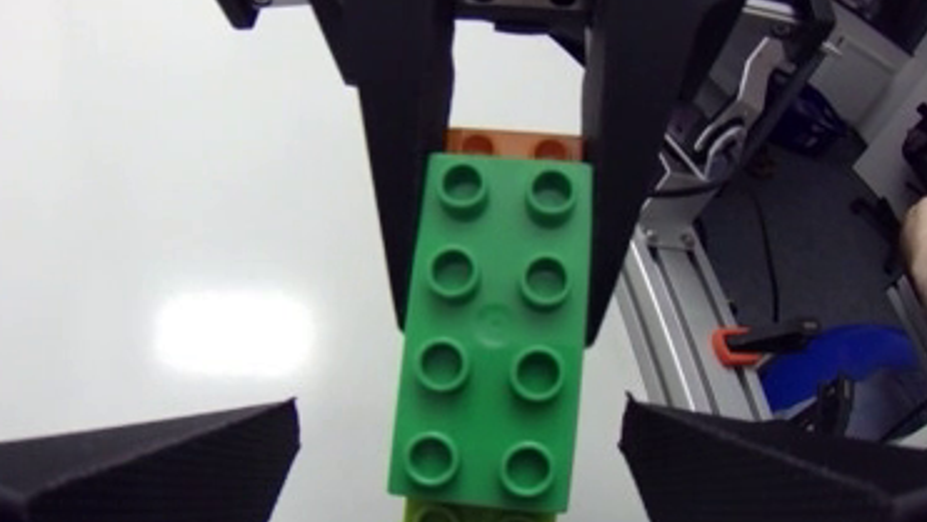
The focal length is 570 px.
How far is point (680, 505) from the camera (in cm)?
8.4
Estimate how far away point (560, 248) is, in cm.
9.8
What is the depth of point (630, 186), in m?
0.101
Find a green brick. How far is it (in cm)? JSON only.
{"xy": [495, 310], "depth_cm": 9.7}
